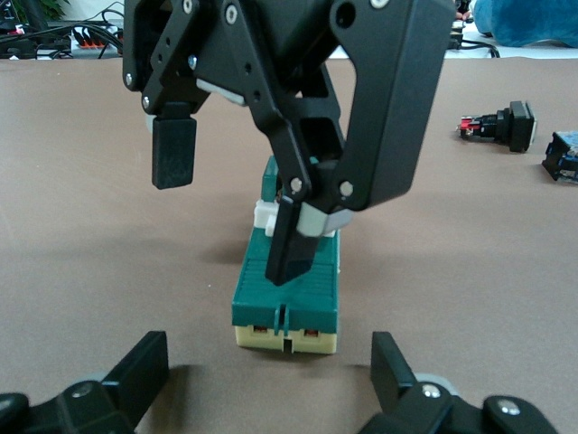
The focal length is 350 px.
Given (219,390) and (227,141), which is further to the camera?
(227,141)

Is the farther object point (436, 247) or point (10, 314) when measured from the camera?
point (436, 247)

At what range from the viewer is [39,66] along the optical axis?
666 millimetres

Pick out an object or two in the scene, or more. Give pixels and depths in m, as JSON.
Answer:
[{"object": "switch", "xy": [287, 294], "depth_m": 0.146}]

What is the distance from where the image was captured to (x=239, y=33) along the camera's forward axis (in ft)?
0.383

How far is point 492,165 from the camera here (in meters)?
0.306

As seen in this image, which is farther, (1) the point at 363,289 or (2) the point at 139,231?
(2) the point at 139,231

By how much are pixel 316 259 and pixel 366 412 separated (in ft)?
0.215

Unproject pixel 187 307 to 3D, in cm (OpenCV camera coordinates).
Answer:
(-5.4, 4.5, 17.9)

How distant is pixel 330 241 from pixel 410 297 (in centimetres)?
5.4

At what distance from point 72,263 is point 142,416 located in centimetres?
12.0

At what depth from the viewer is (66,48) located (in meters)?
0.801

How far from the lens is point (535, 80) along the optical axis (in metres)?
0.530

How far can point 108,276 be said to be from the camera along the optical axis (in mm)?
198

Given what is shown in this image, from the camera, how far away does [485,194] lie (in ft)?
0.870

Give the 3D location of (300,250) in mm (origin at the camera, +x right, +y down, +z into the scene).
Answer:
(3, 12, 136)

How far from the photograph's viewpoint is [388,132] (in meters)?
0.098

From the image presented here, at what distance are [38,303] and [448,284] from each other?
0.718 ft
